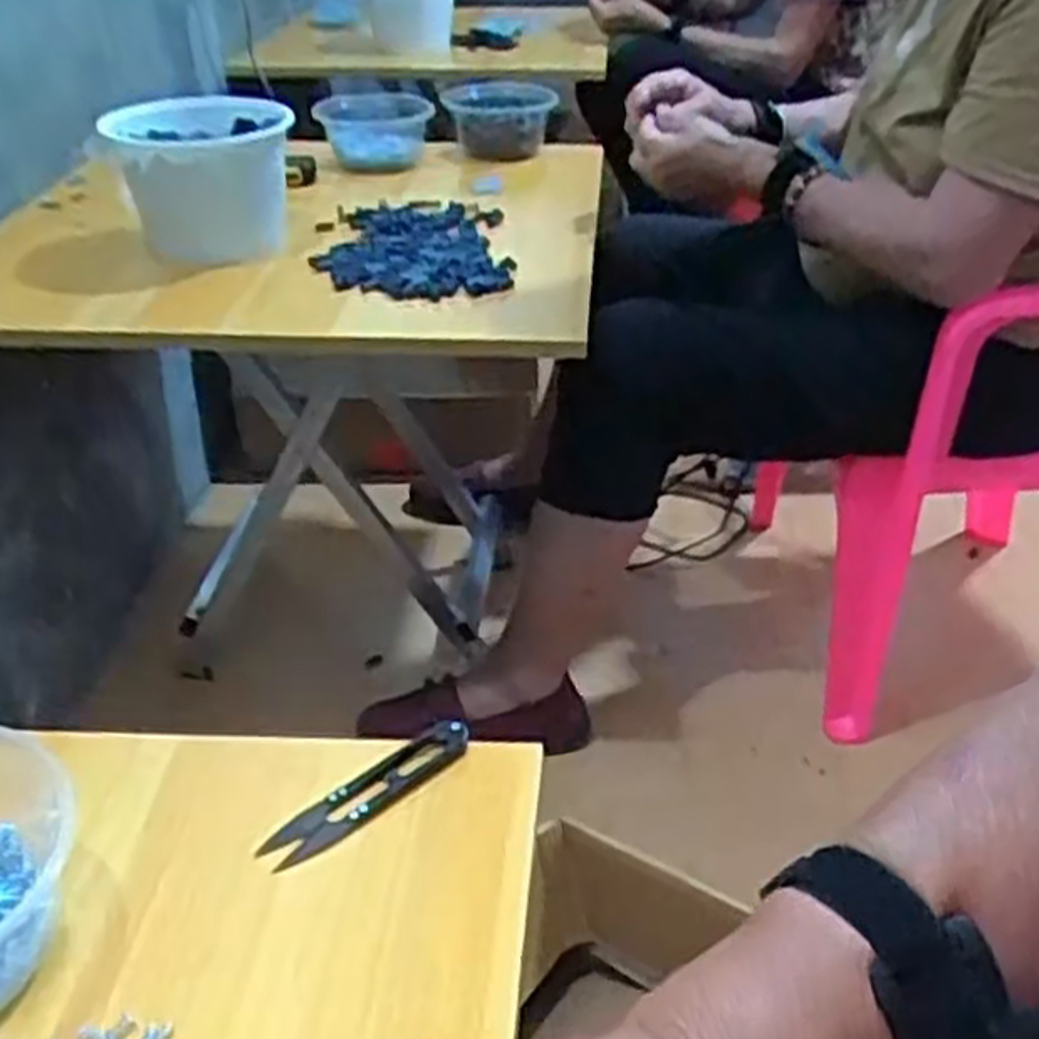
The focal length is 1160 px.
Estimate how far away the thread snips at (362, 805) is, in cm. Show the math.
Edges: (258, 857), (461, 721)
Physical size ≈ 10.6 cm
Size in the image = √((461 − 258)² + (857 − 721)²) = 244 px
Distance = focal length × physical size ÷ size in the image = 1160 × 10.6 ÷ 244 = 50.4 cm
